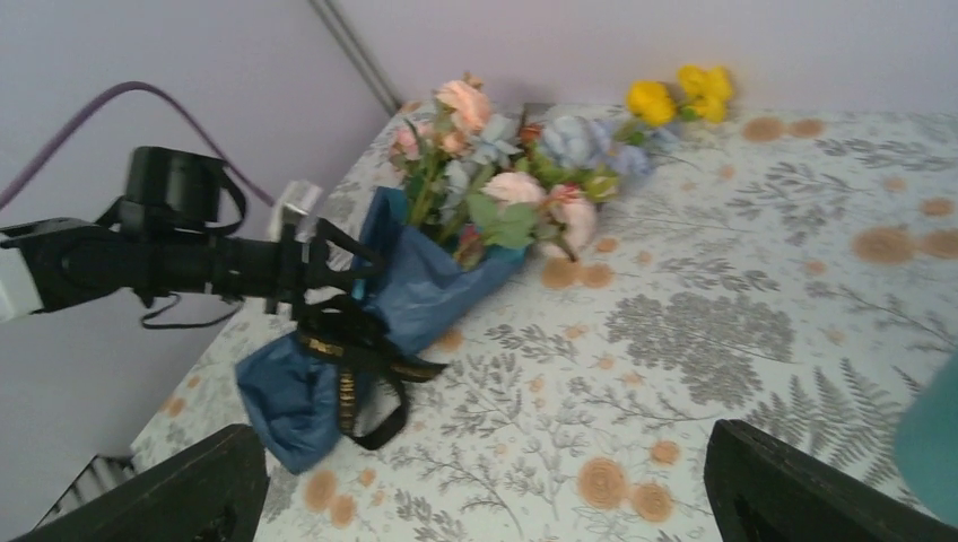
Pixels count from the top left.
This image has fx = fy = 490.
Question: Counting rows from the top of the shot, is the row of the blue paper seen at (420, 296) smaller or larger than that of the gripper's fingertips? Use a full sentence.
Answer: The row number is smaller for the blue paper seen at (420, 296).

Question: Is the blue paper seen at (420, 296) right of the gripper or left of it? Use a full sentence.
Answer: The lateral correction needed for the blue paper seen at (420, 296) is to the left.

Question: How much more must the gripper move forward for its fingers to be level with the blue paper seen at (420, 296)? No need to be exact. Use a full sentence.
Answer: The axial distance from the jaws to the blue paper seen at (420, 296) is 369 mm.

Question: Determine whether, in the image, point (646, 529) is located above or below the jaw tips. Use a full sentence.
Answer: Point (646, 529) appears below the jaw tips in the image.

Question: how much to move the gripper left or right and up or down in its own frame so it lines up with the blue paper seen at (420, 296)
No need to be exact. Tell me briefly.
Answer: It's 74 mm left and 162 mm down.

